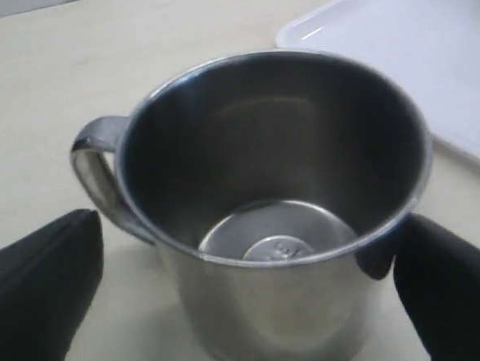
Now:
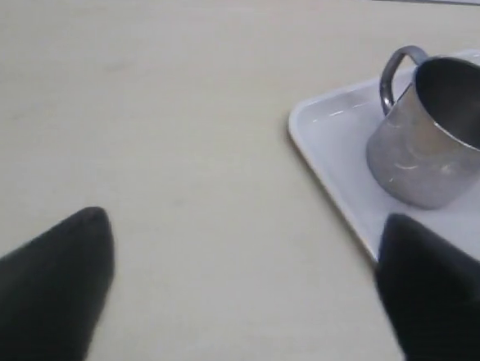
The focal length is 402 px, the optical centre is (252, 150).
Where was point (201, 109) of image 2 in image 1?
[178, 69]
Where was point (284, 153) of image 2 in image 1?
hidden
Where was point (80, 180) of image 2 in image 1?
[52, 159]
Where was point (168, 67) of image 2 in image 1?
[135, 48]
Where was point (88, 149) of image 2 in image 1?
[58, 132]
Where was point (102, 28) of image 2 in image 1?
[63, 40]
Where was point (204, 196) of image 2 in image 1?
hidden
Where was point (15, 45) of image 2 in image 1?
out of view
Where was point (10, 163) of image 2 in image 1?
out of view
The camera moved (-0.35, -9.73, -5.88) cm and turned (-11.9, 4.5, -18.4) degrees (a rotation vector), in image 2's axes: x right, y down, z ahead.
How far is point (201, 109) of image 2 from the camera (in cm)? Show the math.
In image 1: (178, 69)
Lens distortion: small
With the camera's turn undone = (178, 69) rotated by (11.9, -4.5, 18.4) degrees = (185, -51)
Disparity in y = -51 - 109 = -160 px
Pixels from centre = -51 - 150 = -201 px
Depth = (focal length * move down - pixels from centre * move ahead) / disparity = (402 * (-9.73) - (-201) * (-5.88)) / (-160) = (-3911.46 - 1181.88) / (-160) = -5093.34 / (-160) = 31.8 cm
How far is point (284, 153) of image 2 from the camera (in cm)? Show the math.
In image 1: hidden, so can't triangulate
Estimated depth: about 30.9 cm
